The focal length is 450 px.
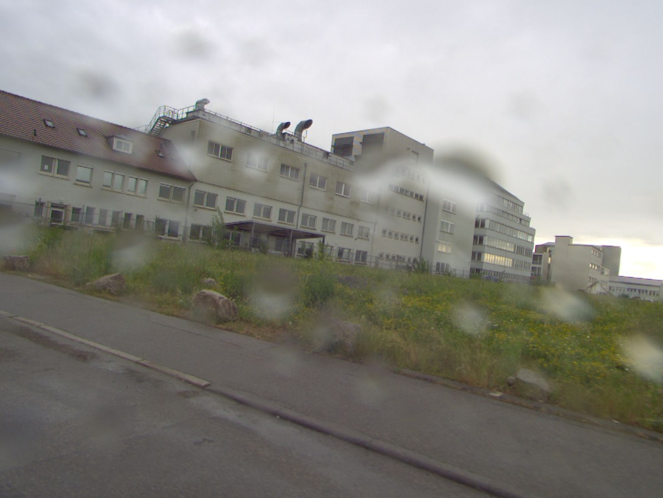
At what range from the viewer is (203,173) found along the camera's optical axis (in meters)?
44.1

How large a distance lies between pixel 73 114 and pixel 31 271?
34052 mm

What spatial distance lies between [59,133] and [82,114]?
17.5 feet

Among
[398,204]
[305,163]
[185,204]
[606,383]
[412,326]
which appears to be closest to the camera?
[606,383]

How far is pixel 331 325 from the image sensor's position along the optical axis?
23.6 ft

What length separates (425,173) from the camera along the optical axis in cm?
7204

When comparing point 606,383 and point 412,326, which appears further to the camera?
point 412,326

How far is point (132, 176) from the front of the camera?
3935 cm

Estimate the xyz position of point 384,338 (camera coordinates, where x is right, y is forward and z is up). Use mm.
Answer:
(875, 7355, -1417)

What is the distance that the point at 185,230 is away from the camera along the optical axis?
43109 mm

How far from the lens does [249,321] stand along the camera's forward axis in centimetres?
867

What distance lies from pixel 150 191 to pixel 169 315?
115ft

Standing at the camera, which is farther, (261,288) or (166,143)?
(166,143)

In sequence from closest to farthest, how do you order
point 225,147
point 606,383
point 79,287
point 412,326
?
point 606,383, point 412,326, point 79,287, point 225,147

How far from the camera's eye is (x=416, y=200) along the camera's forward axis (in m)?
70.8

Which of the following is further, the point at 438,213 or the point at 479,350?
the point at 438,213

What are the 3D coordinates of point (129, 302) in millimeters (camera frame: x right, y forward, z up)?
(-4351, 9813, -1098)

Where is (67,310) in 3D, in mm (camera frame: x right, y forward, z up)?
(-4643, 8025, -1045)

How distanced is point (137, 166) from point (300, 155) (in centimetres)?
1931

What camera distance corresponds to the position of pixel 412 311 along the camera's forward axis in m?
9.62

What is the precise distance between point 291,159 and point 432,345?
46733mm

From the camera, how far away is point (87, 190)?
121 ft

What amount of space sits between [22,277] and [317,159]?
49.0m
